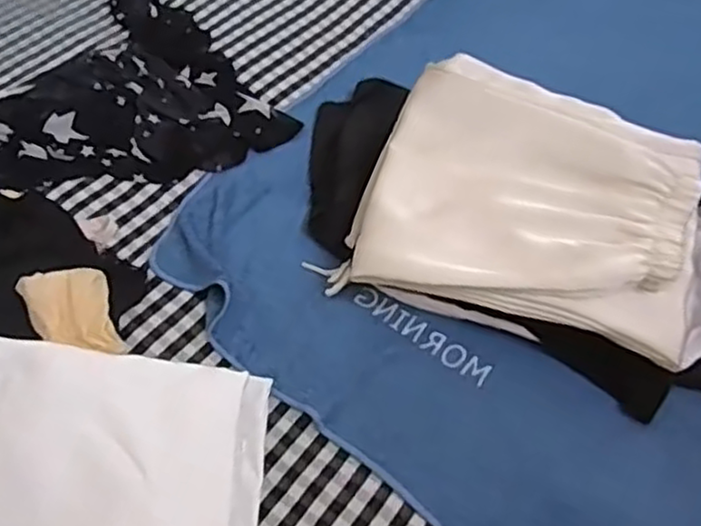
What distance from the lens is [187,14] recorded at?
1039 millimetres

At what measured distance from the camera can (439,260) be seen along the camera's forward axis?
0.739 meters

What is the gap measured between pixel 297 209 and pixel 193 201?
0.126 meters

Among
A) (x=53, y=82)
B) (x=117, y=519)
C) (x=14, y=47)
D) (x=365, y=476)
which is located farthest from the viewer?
(x=14, y=47)

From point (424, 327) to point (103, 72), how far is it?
1.750ft

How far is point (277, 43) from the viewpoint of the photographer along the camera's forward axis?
101.7 centimetres

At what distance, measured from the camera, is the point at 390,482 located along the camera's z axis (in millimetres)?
657

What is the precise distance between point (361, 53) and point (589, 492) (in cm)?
65.1

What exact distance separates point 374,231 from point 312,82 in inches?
12.65

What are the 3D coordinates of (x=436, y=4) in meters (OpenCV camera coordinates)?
(0.131, -0.402, 1.117)

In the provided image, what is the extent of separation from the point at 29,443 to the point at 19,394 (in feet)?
0.151

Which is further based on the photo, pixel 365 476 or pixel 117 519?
pixel 365 476

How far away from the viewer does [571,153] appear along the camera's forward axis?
77.2cm

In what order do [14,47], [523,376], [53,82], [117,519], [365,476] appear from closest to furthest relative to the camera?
[117,519], [365,476], [523,376], [53,82], [14,47]

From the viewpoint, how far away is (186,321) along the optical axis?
0.731 meters

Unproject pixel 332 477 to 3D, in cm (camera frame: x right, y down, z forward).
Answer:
(-1.8, 19.5, 65.9)

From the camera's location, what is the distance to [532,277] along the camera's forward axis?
0.721 metres

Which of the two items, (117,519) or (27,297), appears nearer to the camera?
(117,519)

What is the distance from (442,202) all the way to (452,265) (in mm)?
72

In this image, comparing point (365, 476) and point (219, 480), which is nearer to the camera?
point (219, 480)

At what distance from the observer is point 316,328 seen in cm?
74.3

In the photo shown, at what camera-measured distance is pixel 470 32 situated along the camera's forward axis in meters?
1.079

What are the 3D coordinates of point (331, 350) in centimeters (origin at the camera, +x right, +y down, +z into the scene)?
(-2.1, 8.9, 73.0)
